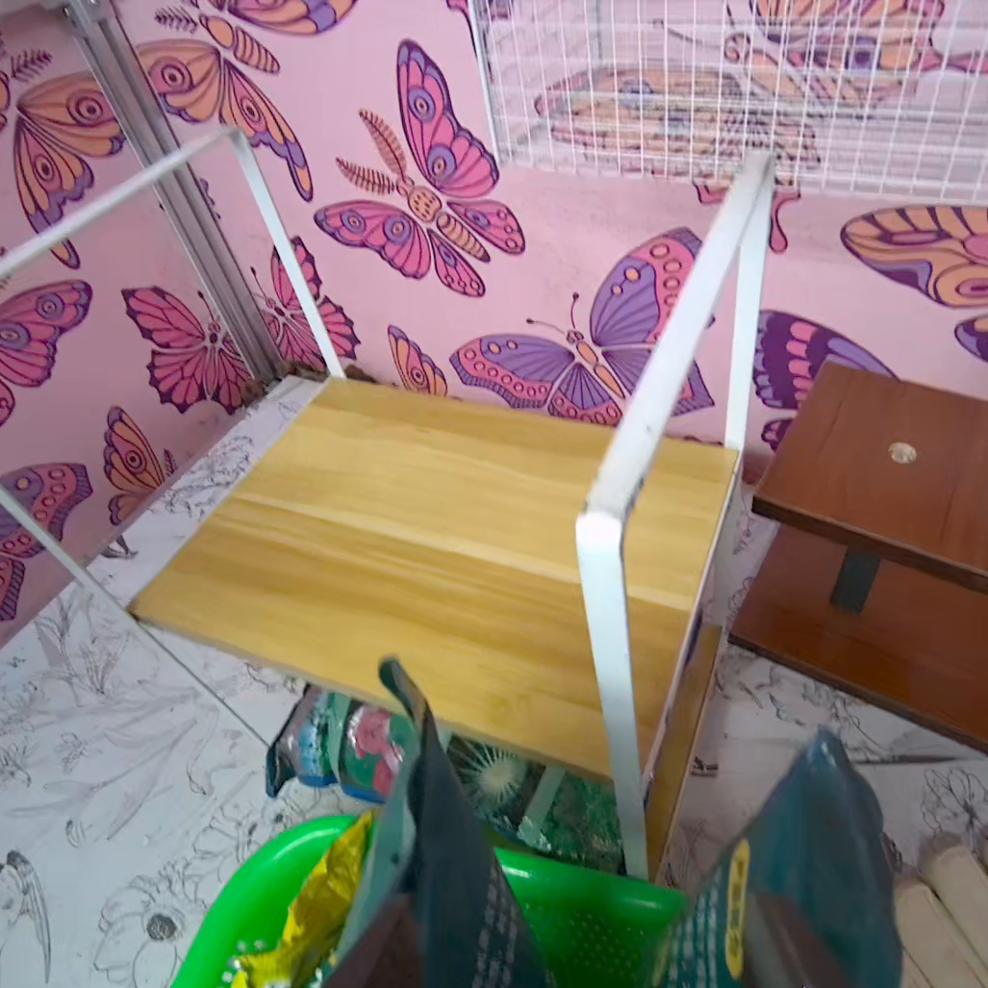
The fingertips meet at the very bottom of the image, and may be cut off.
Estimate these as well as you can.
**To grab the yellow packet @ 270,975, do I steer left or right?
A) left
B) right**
A) left

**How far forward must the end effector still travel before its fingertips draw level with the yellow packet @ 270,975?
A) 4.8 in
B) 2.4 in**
A) 4.8 in

